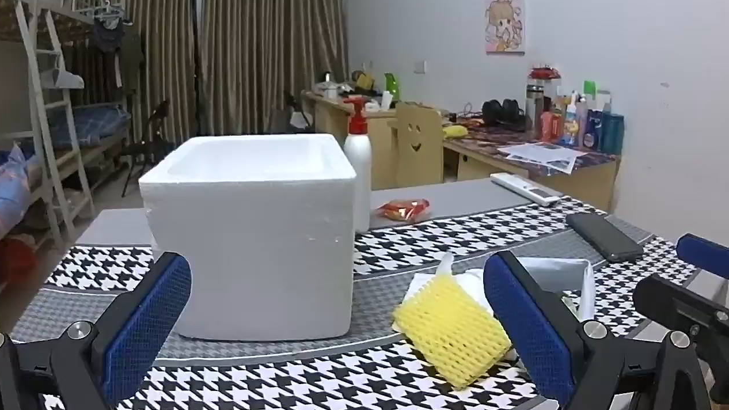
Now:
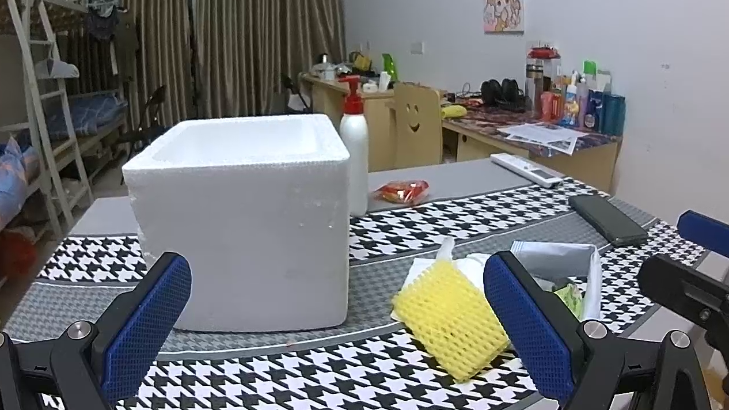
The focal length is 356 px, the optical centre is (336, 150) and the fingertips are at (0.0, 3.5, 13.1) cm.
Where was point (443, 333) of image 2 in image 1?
[442, 343]
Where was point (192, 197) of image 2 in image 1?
[203, 210]
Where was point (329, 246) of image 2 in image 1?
[334, 260]
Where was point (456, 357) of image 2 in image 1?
[454, 366]
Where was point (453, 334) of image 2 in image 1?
[452, 344]
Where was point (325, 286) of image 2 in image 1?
[329, 298]
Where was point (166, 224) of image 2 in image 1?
[178, 236]
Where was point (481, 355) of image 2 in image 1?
[479, 363]
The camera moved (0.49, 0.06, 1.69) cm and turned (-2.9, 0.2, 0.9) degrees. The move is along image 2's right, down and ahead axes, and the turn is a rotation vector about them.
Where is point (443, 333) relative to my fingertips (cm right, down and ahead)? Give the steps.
Match in image 1: (442, 343)
Lens distortion: too large to triangulate
Estimated depth ~ 25.4 cm
Right of the camera ~ 8.8 cm
Down from the camera ~ 15.0 cm
Offset = (right, down, depth) - fingertips = (8.8, 15.0, 25.4) - (0.0, 3.5, 13.1) = (8.8, 11.5, 12.3) cm
Between the fingers? no
